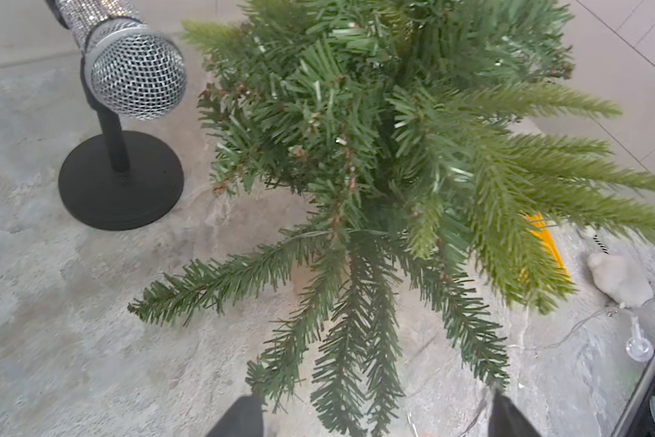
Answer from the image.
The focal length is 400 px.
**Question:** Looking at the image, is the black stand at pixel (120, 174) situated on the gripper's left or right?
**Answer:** left

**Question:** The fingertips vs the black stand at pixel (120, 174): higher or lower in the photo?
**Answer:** lower

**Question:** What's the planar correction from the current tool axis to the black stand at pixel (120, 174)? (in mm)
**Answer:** 264 to the left, then 93 down

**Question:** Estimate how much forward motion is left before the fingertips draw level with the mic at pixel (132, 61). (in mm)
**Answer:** 157

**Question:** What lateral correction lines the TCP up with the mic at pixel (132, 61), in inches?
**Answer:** 5.2 to the left

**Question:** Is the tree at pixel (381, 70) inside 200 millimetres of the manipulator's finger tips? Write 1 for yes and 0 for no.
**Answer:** 1

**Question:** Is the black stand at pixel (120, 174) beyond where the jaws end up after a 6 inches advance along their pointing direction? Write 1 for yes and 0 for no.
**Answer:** 1

